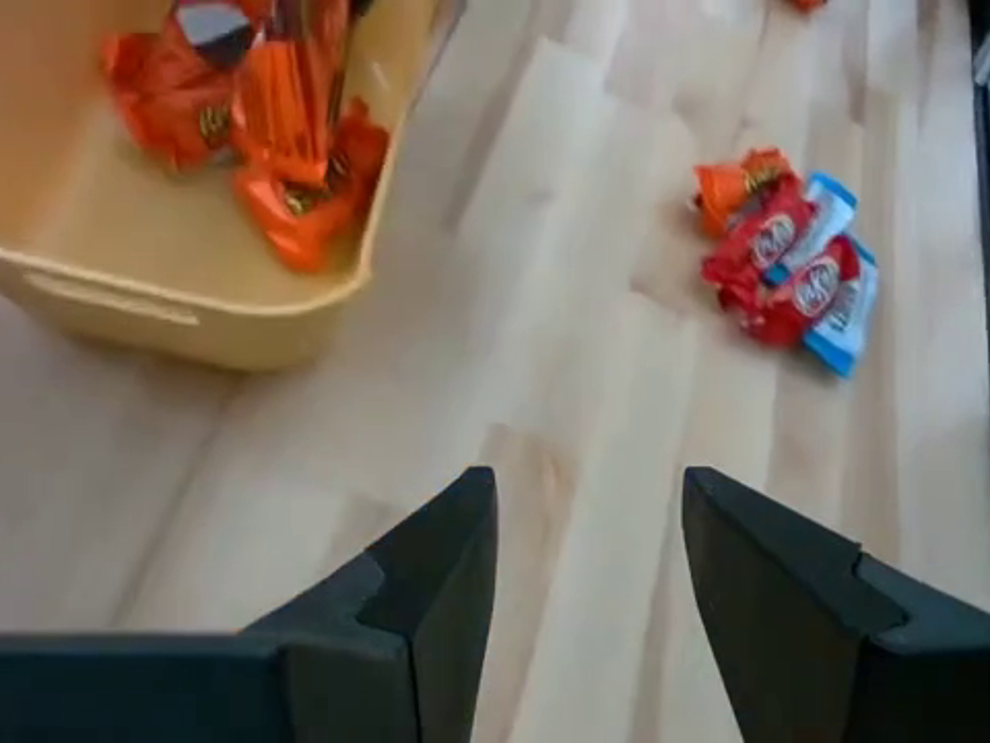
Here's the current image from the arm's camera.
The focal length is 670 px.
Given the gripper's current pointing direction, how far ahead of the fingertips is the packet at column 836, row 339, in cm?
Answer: The packet at column 836, row 339 is 24 cm ahead.
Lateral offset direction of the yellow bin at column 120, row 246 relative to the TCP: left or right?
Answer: left
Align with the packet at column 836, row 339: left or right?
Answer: Right!
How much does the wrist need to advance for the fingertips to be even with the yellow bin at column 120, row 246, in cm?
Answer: The yellow bin at column 120, row 246: 17 cm.
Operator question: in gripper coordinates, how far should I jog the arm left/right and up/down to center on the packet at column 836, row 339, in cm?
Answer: It's 15 cm right and 4 cm down.
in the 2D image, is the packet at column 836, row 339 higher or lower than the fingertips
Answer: In the 2D image, the packet at column 836, row 339 appears higher than the fingertips.
